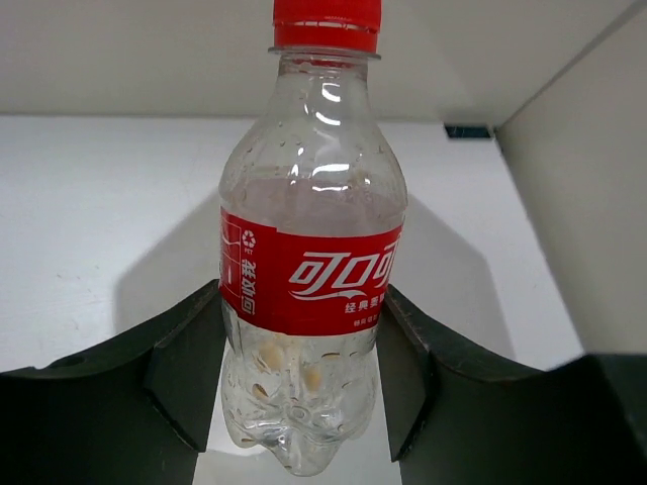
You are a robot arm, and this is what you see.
**Which object, the spot at pixel (494, 225) or the spot at pixel (106, 66), has more distance to the camera?**
I think the spot at pixel (494, 225).

**Is the spot at pixel (594, 216) at a shallower depth than the spot at pixel (129, 154)?**
No.

**How far away does the spot at pixel (195, 229) sit from the point where this was shot? A rough figure will do.**
Somewhere near 47 centimetres.

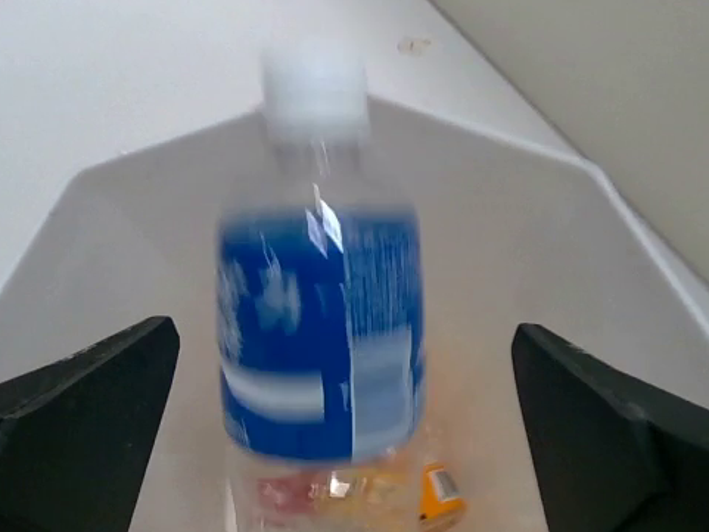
**Which object, the spot at pixel (559, 448) or the spot at pixel (184, 159), has more distance to the camera?**
I think the spot at pixel (184, 159).

**Is the spot at pixel (528, 0) at a shallower depth than the spot at pixel (145, 432)?**
No.

**How far away does the spot at pixel (649, 75) sit from the point where this was shot? A rough figure will do.**
Somewhere near 41 centimetres.

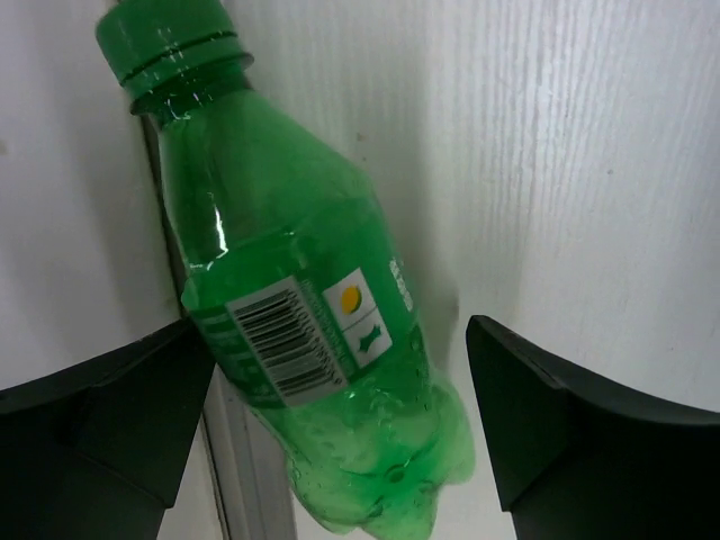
**Which object, the spot at pixel (444, 506) or the spot at pixel (470, 303), has more distance to the camera?**
I think the spot at pixel (444, 506).

**Is the spot at pixel (620, 240) at a shallower depth than the spot at pixel (450, 29)?**
No.

**How far away does the spot at pixel (317, 35) sit from the point where this was shot? A rough figure will do.**
Somewhere near 13 centimetres.

